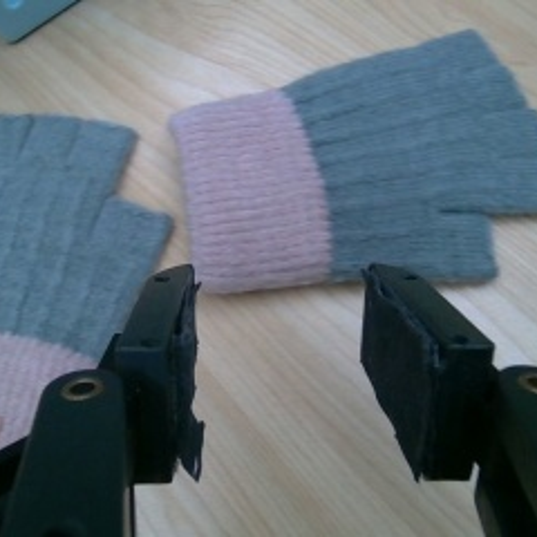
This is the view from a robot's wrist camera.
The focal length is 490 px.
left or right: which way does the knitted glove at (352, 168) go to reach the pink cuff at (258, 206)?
left
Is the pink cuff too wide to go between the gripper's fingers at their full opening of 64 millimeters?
no
